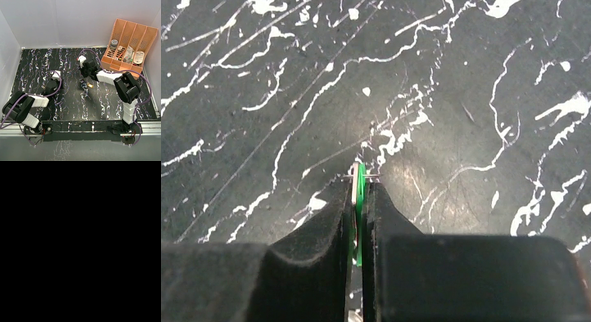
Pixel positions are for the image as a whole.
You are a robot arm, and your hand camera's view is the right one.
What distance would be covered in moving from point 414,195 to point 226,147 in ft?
0.382

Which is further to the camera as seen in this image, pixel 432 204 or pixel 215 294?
pixel 432 204

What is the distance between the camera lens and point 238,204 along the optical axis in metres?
0.192

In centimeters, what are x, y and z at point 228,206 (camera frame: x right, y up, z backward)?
(-8.8, -2.7, -19.2)

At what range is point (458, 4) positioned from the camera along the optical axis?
7.69 inches

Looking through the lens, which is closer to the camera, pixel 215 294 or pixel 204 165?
pixel 215 294

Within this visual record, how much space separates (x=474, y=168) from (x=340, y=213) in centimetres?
11.3

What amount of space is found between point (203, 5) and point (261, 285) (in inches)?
8.17

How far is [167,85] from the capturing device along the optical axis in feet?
0.626

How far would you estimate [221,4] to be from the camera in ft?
0.628

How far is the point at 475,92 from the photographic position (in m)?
0.196

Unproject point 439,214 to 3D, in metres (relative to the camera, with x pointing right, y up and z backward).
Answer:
(0.039, -0.032, -0.195)

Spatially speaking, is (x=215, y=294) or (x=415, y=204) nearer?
(x=215, y=294)

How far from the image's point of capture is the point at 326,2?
193mm

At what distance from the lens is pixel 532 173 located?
0.645ft

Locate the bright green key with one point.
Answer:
[359, 226]

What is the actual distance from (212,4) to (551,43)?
0.210 meters

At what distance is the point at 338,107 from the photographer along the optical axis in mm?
194
